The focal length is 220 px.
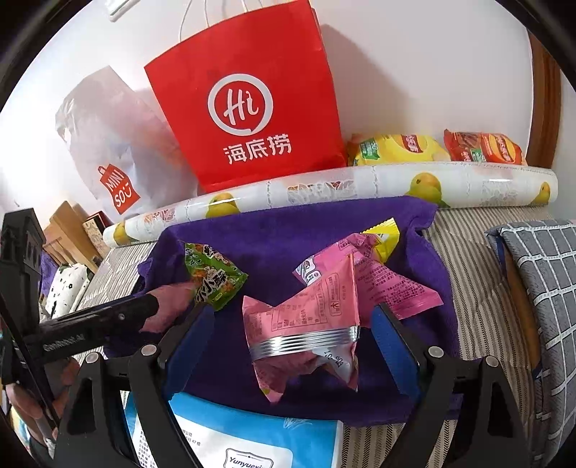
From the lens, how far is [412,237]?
0.586 ft

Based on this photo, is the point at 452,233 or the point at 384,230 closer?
the point at 384,230

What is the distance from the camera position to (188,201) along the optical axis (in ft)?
0.94

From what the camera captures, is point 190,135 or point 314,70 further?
point 190,135

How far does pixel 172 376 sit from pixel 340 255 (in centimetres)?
12.9

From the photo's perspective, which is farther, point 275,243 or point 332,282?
point 275,243

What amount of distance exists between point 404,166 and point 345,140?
0.16 meters

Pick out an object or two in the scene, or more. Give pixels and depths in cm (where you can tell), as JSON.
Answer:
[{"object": "fruit-print roll", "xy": [360, 187], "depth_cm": 23.1}, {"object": "blue-white pack", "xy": [252, 439]}, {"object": "red Hi paper bag", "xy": [248, 108], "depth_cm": 22.6}, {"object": "purple towel", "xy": [288, 230], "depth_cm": 25.5}, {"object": "green snack packet", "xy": [212, 277], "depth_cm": 20.2}, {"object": "grey checked cushion", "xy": [540, 274]}]

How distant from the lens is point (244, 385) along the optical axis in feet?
0.50

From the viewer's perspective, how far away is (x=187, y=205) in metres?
0.28

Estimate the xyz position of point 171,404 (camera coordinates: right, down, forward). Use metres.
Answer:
(-0.079, 0.103, 0.100)

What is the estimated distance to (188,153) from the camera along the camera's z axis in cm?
28.2

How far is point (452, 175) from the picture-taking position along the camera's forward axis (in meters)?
0.20

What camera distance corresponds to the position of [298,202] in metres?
0.25

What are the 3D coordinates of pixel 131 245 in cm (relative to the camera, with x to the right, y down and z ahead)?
(-32.6, 0.1, 36.4)

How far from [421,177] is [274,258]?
0.19 m

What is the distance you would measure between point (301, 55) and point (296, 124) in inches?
3.40

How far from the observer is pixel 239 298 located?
215mm
